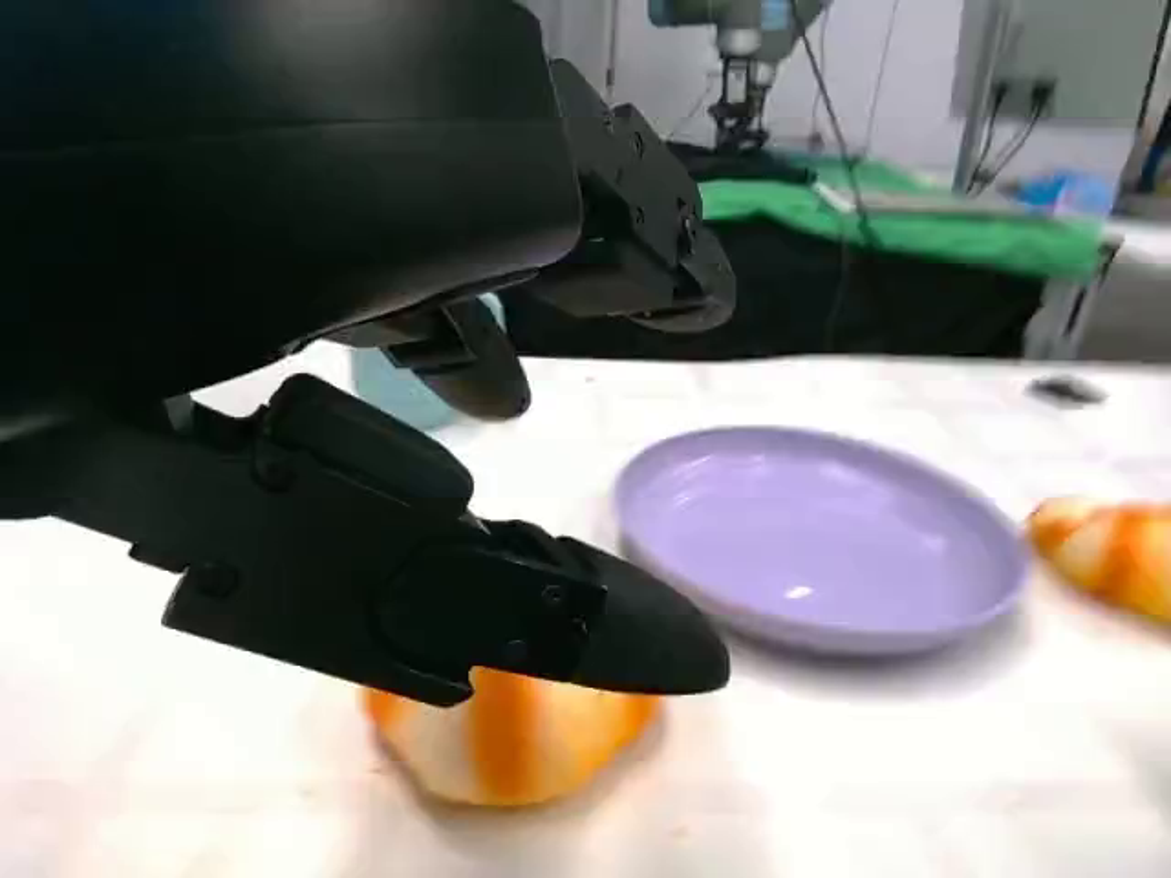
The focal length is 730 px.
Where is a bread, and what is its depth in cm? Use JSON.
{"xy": [531, 739], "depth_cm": 21.4}
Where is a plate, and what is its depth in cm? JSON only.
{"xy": [818, 540], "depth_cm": 37.7}
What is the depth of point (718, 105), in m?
1.379
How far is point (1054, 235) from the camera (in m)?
0.873
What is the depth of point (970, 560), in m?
0.350
